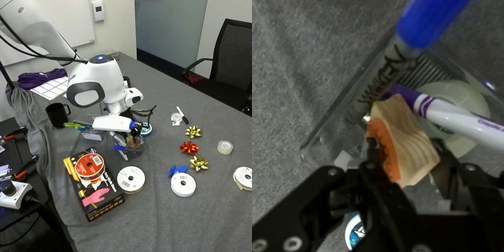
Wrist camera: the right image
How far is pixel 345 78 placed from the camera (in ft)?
0.684

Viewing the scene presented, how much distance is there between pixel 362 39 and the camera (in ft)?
0.641

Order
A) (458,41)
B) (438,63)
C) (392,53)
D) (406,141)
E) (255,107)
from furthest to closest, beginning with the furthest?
1. (255,107)
2. (458,41)
3. (438,63)
4. (406,141)
5. (392,53)

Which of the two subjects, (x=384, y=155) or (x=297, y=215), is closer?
(x=297, y=215)

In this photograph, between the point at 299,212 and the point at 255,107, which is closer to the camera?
the point at 299,212

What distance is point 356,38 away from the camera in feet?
0.642

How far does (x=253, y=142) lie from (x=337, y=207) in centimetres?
16.9

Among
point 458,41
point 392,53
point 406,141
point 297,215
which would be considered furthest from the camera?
point 458,41

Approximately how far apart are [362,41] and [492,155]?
142 mm

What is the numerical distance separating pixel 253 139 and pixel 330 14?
14.2cm

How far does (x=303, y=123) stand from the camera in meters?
0.231

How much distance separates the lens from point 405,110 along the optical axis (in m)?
0.149

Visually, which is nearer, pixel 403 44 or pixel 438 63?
pixel 403 44

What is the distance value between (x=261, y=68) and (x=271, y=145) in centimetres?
7.5

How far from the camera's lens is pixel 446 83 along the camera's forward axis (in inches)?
6.29

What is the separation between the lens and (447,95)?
0.157m

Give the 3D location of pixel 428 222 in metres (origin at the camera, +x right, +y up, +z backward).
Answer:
(0.017, -0.034, -0.091)

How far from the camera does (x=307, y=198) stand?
0.320 ft

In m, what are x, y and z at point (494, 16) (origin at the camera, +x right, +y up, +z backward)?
(0.078, 0.074, -0.179)

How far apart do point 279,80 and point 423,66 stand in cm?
12.6

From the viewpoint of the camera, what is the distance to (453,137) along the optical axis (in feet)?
0.534

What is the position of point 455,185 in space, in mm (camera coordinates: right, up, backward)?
(40, -31, -137)

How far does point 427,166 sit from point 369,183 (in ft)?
0.140
